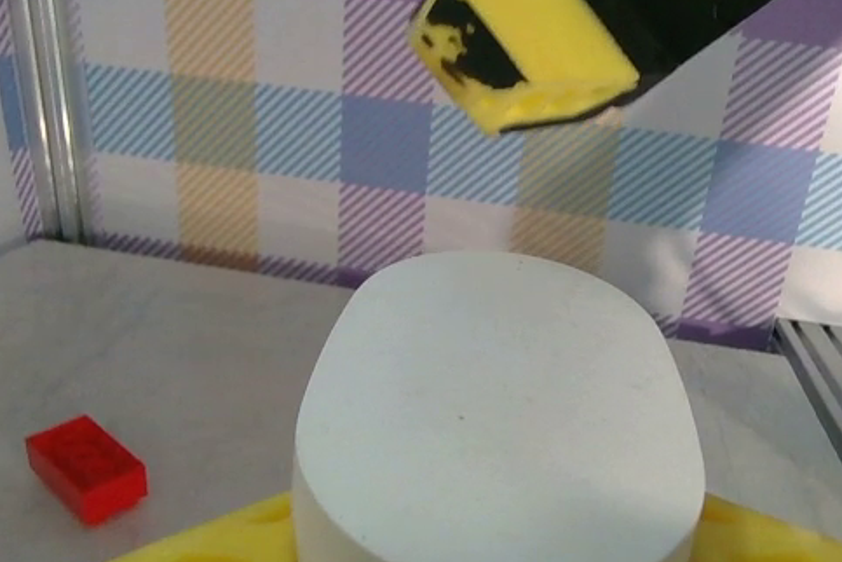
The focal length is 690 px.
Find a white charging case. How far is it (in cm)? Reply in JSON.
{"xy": [501, 468], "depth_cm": 6.0}
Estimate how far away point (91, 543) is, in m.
0.326
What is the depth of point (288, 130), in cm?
66.8
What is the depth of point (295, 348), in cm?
51.8
